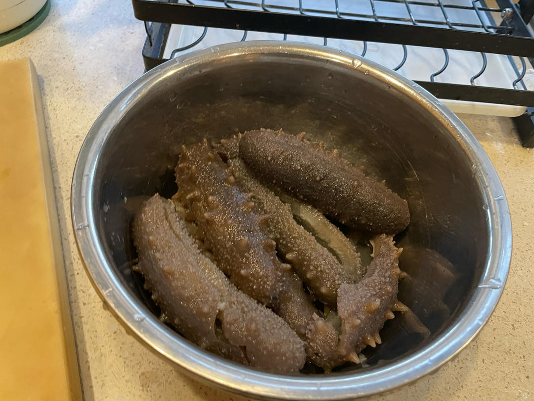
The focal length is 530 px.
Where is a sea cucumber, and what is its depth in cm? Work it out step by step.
Pixel: (239, 235)
Edges: (182, 147), (304, 335)
Span in pixels = sqrt((304 - 182)^2 + (335 - 147)^2) = 224 px
Actual span ≈ 12.6 cm
Depth = focal length * actual span / span in pixels = 530 * 12.6 / 224 = 29.8 cm
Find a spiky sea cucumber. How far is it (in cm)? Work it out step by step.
Pixel: (208, 295)
Edges: (134, 223), (296, 371)
Span in pixels = sqrt((296 - 134)^2 + (371 - 223)^2) = 219 px
Actual span ≈ 11.1 cm
Depth = focal length * actual span / span in pixels = 530 * 11.1 / 219 = 26.9 cm
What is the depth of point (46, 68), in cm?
43.7
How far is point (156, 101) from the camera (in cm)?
30.9
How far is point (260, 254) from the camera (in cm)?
29.4
